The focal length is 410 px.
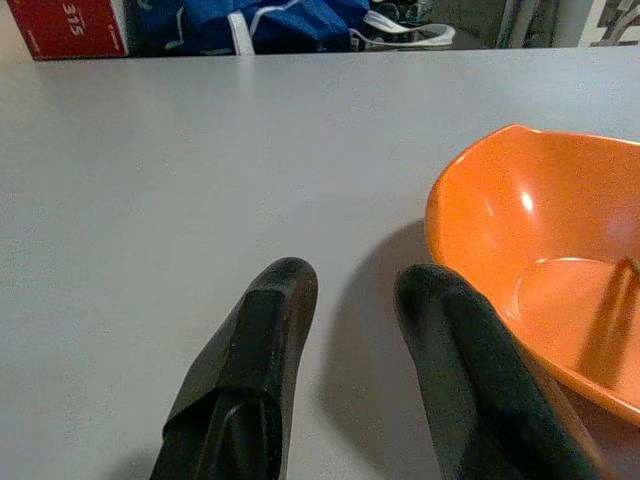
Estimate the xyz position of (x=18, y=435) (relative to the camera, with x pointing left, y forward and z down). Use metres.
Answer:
(0.118, 0.157, 0.076)

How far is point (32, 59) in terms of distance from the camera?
69.5 cm

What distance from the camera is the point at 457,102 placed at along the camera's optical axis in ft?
1.480

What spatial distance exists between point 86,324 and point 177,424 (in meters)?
0.170

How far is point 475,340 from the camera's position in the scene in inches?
2.61

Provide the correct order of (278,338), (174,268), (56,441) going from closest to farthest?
(278,338), (56,441), (174,268)

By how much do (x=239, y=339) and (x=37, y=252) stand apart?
24.4 cm

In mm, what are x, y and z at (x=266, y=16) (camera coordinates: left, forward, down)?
(91, 647, -356)

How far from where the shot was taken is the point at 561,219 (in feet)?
0.748

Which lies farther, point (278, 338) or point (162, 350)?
point (162, 350)

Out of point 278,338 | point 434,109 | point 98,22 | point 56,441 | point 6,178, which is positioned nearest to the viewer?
point 278,338

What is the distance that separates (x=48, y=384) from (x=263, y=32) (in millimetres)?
630

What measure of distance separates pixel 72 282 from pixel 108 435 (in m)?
0.104

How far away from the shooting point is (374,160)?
33.6 centimetres

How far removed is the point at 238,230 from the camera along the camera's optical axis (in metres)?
0.262

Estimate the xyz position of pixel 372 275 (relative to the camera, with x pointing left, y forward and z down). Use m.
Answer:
(-0.027, 0.223, 0.020)

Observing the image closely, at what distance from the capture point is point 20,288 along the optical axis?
224mm

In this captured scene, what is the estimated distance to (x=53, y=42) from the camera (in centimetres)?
68.3

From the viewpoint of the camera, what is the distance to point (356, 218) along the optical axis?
26.7 centimetres

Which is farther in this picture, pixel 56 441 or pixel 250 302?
pixel 56 441

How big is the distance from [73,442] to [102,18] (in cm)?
73.0

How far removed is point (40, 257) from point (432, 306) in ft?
0.835

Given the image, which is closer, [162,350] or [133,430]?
[133,430]
